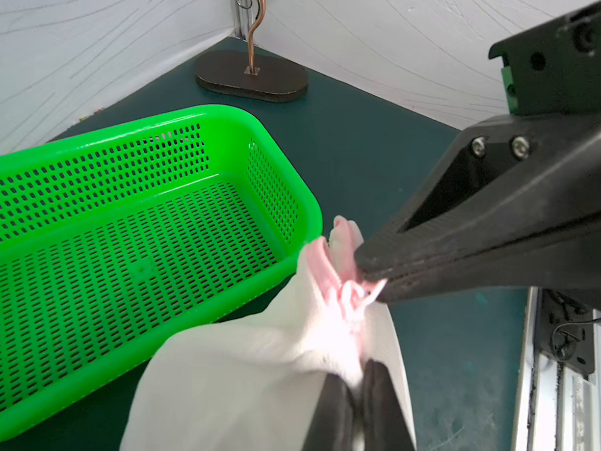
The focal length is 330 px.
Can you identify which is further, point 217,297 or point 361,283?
point 217,297

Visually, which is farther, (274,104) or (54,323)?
(274,104)

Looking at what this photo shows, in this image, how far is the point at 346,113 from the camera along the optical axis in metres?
0.617

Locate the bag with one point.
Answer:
(225, 394)

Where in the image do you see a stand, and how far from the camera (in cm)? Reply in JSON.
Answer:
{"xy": [250, 81], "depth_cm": 64.1}

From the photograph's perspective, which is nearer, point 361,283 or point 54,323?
point 361,283

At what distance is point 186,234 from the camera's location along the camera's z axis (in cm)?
45.8

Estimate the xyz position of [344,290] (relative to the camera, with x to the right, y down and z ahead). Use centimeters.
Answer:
(1.4, 1.9, 10.5)

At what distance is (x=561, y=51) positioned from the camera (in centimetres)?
8.8

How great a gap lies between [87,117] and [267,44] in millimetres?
403

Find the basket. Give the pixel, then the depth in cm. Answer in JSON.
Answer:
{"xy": [135, 215], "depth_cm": 47.4}

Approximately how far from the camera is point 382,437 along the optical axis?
0.226ft

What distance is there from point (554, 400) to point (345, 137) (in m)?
0.457

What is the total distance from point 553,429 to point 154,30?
2.712 ft

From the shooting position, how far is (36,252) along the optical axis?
444 mm

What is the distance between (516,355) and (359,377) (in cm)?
39.4

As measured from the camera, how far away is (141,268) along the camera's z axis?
0.432 meters

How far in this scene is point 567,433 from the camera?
0.331m

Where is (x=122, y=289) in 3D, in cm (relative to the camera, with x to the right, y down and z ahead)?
(-19.2, 6.4, 41.7)

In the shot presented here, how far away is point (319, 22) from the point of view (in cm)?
67.6
